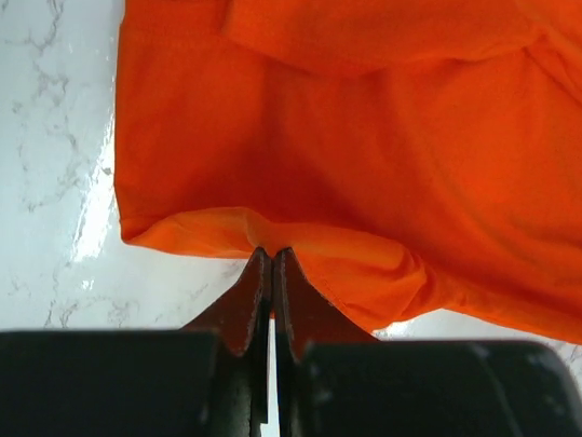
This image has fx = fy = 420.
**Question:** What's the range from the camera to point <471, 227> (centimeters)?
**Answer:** ~29.8 centimetres.

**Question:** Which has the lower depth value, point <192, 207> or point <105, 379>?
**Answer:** Point <105, 379>.

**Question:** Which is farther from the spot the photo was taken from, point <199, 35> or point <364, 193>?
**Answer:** Point <364, 193>.

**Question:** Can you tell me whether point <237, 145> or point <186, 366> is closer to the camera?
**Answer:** Point <186, 366>.

